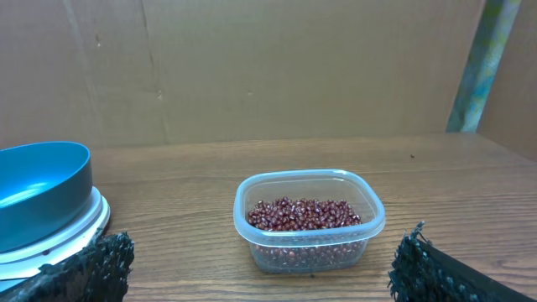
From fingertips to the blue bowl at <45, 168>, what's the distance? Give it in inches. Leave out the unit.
16.8
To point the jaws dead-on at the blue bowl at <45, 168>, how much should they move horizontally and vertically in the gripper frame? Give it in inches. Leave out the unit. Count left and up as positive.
[+12.4, -4.4]
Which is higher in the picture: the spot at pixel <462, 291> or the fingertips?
the fingertips
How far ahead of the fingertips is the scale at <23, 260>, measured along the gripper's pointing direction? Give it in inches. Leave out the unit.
5.6
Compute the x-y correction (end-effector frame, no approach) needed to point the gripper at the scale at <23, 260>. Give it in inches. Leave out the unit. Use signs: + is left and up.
[+10.4, -6.2]
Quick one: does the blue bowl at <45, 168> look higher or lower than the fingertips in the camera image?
higher
